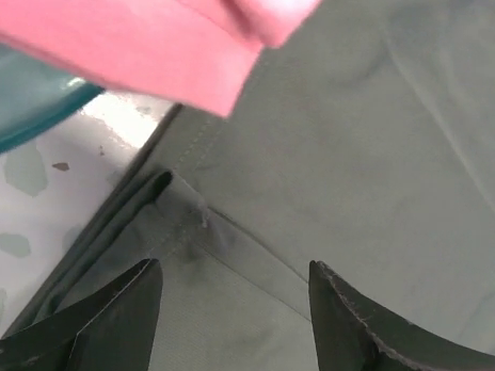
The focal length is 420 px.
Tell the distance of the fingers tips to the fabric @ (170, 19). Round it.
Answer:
around 10 cm
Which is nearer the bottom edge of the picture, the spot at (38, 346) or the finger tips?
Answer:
the spot at (38, 346)
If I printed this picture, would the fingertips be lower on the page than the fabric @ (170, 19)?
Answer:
yes
